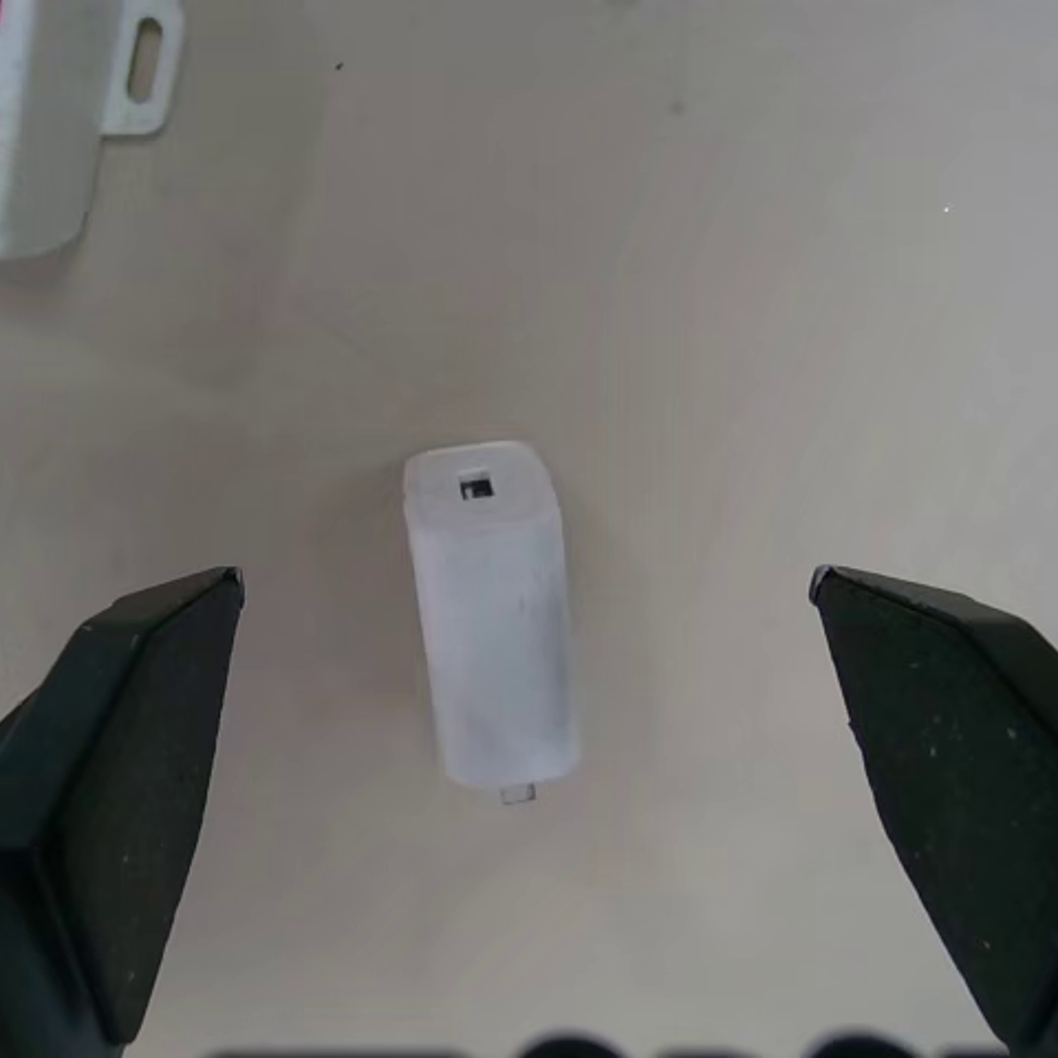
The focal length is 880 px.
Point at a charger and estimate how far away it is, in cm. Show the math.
Position in the image: (494, 622)
Endpoints: (421, 633), (567, 612)
Size in the image = √((567 - 421)² + (633 - 612)²) = 148 px
Physical size ≈ 2.2 cm
Depth = focal length × physical size / size in the image = 880 × 2.2 / 148 = 13.1 cm
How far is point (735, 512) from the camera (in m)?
0.160
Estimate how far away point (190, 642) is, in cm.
8.5
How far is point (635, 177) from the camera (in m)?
0.139
